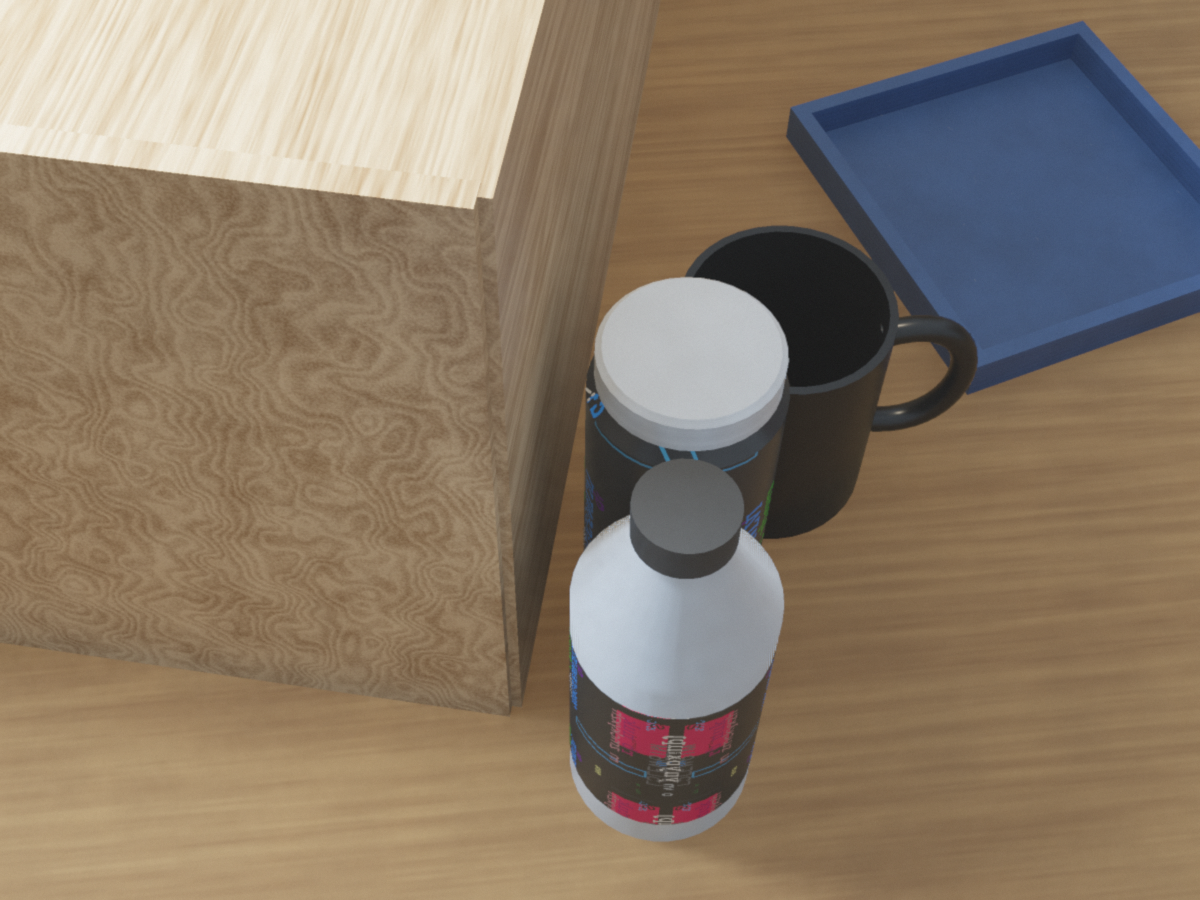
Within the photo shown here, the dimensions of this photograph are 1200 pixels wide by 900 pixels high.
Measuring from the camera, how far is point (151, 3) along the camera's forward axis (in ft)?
1.25

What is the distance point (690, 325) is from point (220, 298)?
0.15m

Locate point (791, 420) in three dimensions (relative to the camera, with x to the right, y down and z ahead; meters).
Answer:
(0.065, -0.010, 0.533)

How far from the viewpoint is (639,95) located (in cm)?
72.1

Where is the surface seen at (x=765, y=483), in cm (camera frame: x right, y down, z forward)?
(5.2, 1.1, 49.5)

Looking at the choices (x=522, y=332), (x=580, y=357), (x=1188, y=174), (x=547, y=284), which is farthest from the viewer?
(x=1188, y=174)

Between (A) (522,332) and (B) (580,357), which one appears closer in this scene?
(A) (522,332)

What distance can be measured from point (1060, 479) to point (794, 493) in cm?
11.8

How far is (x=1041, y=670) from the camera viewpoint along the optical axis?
56.6 centimetres

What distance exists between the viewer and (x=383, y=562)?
0.47 metres

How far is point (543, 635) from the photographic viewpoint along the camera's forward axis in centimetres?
57.1

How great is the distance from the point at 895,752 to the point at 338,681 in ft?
0.65

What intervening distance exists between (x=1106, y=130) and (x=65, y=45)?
507 millimetres

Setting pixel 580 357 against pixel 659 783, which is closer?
pixel 659 783

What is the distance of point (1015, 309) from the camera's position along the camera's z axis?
25.97 inches

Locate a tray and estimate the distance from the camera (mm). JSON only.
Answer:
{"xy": [1017, 197], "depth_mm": 697}

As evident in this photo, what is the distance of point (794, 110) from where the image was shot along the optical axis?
70.5 cm

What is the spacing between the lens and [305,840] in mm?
525
